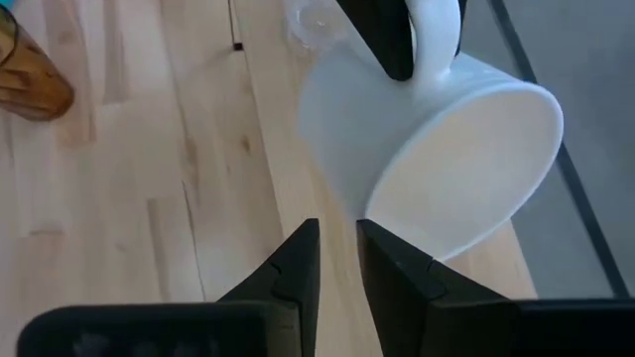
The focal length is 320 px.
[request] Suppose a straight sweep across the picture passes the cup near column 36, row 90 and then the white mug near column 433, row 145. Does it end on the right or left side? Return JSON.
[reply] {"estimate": "right"}
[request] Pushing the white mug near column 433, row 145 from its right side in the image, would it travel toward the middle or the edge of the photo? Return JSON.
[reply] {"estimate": "the middle"}
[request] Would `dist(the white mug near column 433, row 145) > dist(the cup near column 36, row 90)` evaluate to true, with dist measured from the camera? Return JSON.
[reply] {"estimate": "no"}
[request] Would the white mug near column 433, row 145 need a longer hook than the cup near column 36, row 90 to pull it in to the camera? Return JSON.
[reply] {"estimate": "no"}
